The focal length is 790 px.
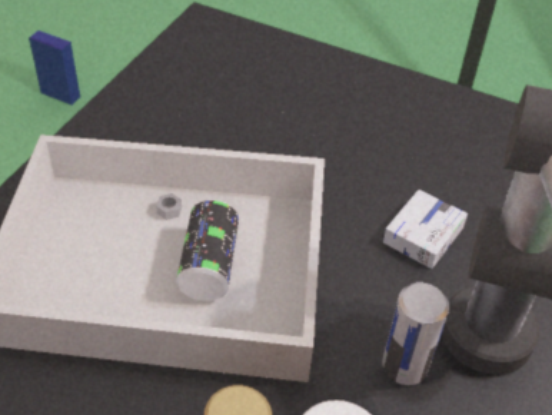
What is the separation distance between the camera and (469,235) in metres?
1.105

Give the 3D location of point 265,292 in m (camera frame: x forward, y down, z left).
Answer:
(1.020, 0.109, 0.014)

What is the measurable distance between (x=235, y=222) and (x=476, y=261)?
32.4 centimetres

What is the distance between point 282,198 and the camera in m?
1.133

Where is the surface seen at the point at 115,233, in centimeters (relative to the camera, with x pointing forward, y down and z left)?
(107.4, 3.7, 22.1)

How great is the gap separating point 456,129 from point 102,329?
64.9 cm

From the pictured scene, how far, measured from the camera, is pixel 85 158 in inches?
43.59

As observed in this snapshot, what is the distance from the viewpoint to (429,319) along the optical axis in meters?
0.847

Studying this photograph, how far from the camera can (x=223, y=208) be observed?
1.030m

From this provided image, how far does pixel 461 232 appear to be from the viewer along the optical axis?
43.61 inches

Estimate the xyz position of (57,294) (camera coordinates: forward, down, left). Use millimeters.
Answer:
(1002, 112, 280)

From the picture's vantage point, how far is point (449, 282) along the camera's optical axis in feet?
3.440

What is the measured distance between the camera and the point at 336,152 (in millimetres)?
1205

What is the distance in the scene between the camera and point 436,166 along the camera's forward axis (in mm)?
1193

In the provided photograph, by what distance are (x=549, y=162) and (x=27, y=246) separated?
66.7 centimetres
